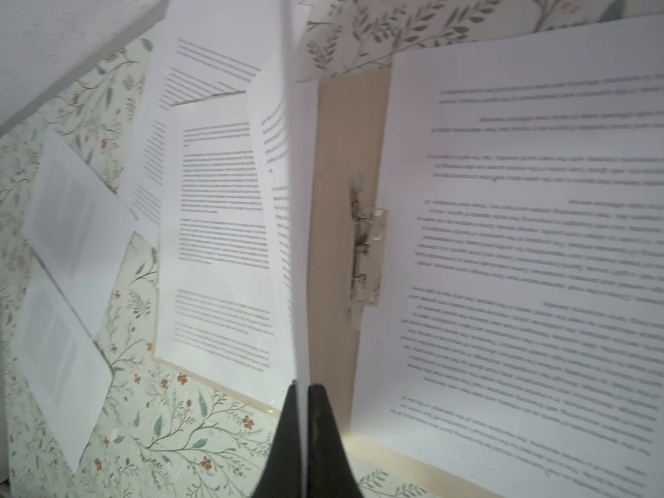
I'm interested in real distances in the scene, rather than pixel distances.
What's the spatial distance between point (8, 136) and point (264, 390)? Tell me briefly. The estimated distance from point (264, 390) to point (8, 136) is 0.720 metres.
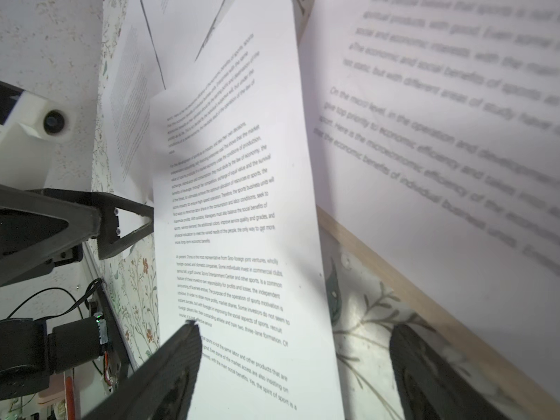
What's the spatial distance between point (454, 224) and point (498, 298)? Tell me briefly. The estimated distance from point (498, 298) to point (454, 224) is 0.025 metres.
